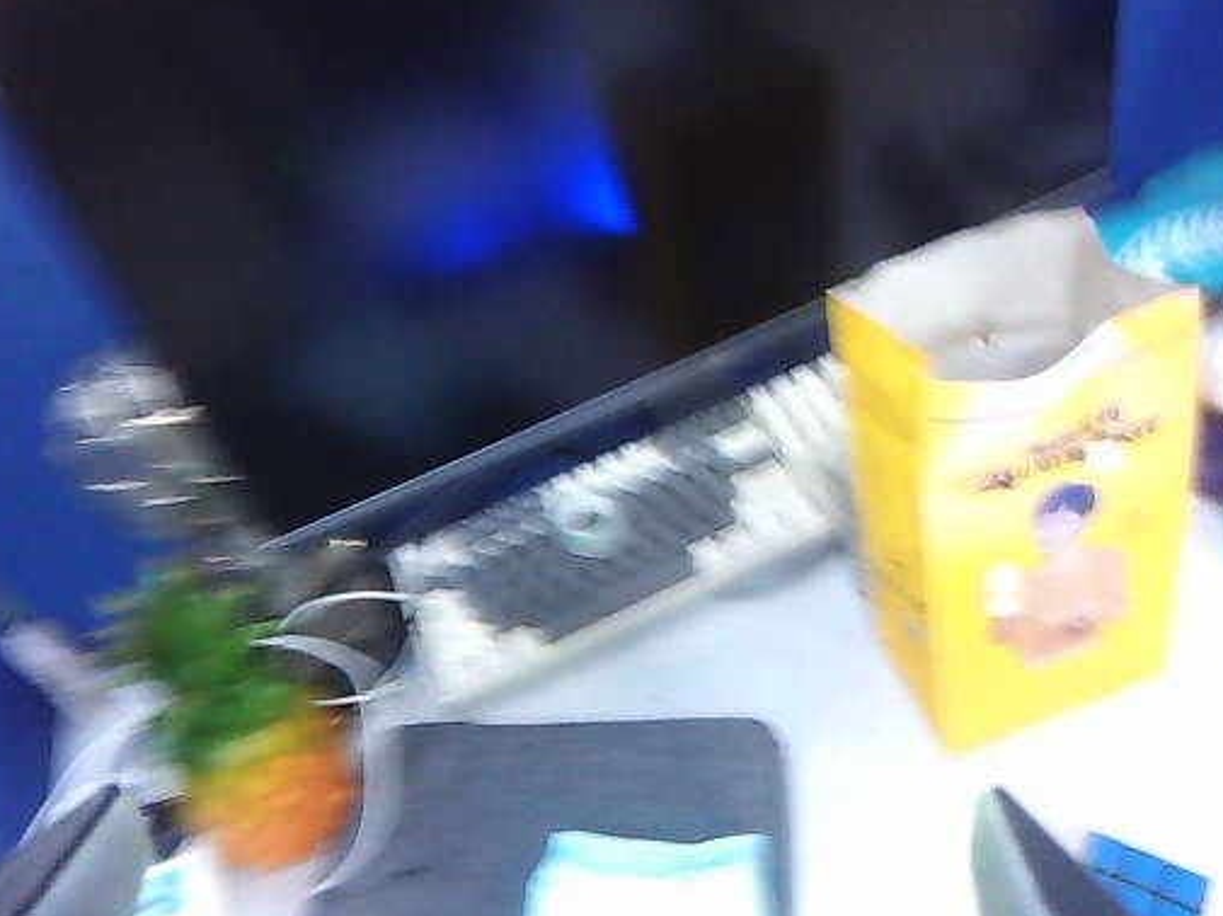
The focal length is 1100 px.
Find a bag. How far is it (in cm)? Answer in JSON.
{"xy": [1059, 437], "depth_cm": 53.4}
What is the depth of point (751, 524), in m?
0.788
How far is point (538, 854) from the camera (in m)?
0.645
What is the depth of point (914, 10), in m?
0.641
